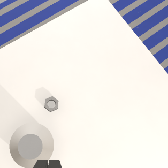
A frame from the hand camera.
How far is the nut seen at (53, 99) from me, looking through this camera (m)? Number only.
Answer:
0.386
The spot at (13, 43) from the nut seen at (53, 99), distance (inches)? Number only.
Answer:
5.8
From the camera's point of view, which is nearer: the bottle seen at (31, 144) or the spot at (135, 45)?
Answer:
bottle seen at (31, 144)
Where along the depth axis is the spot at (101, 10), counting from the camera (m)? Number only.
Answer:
0.472
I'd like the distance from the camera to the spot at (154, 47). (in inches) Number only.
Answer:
18.7
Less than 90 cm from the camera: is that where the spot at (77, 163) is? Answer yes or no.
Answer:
yes
